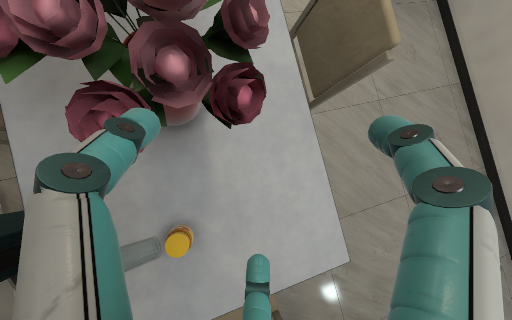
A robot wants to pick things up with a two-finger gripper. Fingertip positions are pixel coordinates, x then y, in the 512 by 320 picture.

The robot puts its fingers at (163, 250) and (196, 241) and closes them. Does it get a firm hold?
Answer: Yes

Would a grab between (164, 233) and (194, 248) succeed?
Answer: Yes

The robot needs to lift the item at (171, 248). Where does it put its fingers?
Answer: [[163, 234], [195, 245]]

